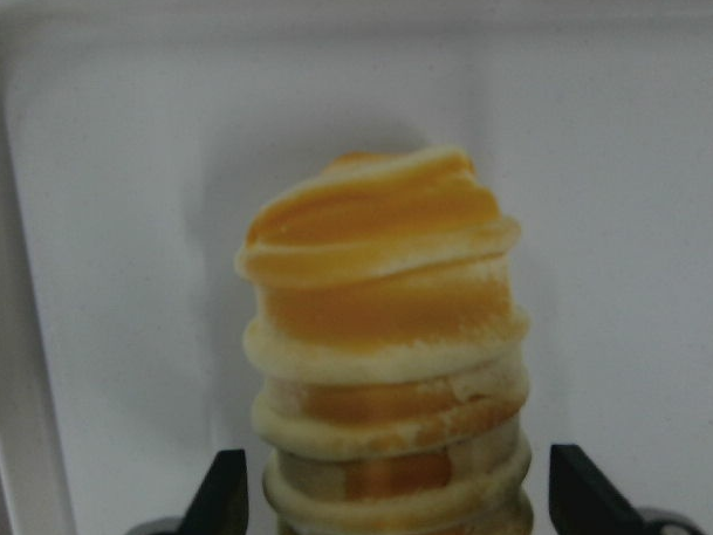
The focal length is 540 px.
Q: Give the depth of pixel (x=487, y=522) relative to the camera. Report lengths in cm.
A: Approximately 12.1 cm.
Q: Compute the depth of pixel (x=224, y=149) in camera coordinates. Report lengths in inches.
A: Approximately 5.6 in.
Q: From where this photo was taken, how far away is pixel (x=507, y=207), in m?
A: Approximately 0.146 m.
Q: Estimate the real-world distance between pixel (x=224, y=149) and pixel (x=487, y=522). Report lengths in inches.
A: Approximately 4.4 in.
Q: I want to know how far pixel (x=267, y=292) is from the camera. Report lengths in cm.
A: Approximately 11.7 cm.
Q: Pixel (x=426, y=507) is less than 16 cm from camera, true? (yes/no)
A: Yes.
